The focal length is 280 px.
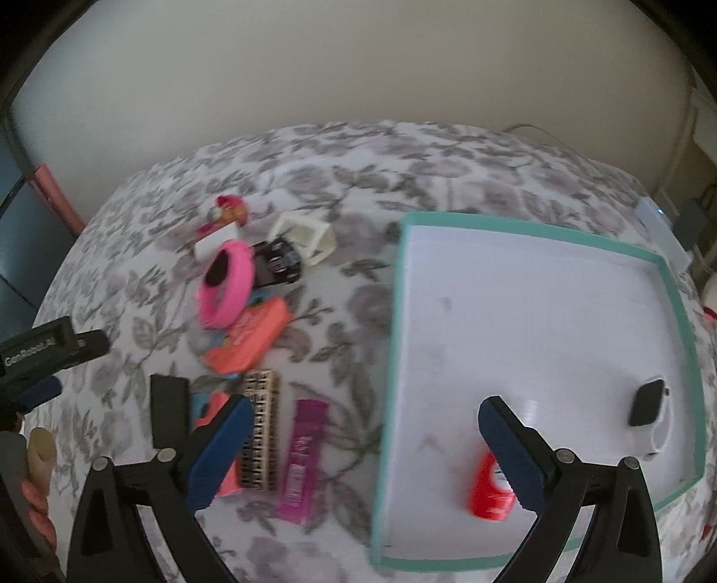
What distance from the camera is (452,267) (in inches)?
8.01

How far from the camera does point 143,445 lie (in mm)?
162

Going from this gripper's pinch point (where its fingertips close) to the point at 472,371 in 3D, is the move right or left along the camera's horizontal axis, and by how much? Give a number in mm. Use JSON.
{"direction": "right", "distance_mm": 69}

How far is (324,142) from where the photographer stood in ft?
1.118

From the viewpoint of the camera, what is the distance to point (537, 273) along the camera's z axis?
0.191m

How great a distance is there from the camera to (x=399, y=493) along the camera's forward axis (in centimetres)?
13.6

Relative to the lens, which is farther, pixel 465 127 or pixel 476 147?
pixel 465 127

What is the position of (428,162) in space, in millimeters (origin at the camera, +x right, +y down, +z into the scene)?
(77, -182, 284)

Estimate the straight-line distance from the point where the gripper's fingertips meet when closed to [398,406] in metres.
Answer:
0.042

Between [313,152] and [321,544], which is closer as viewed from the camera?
[321,544]

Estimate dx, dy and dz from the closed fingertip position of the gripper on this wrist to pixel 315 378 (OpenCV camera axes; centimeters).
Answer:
(-3.3, 0.5, 5.0)

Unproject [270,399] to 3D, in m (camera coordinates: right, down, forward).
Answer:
(-0.058, 0.053, 0.162)

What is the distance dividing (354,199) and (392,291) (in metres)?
0.119

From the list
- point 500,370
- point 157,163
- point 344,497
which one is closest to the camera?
point 344,497

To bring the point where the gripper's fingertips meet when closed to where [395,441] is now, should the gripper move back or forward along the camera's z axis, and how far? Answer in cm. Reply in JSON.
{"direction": "forward", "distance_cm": 2.2}

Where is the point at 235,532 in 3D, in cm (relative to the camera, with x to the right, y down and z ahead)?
(-8.6, 14.7, 12.9)

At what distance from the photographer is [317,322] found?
0.200 meters

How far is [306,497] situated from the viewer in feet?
0.436

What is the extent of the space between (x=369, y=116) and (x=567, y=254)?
381 millimetres

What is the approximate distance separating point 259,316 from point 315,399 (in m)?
0.068

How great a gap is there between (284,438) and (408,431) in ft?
0.260

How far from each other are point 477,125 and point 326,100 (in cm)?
26.0

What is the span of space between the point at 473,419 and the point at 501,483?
0.150 ft

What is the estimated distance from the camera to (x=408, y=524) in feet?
0.412

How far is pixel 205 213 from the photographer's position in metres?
0.273

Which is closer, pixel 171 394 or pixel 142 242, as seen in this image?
pixel 171 394

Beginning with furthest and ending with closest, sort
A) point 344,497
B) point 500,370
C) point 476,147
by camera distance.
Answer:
point 476,147 → point 500,370 → point 344,497
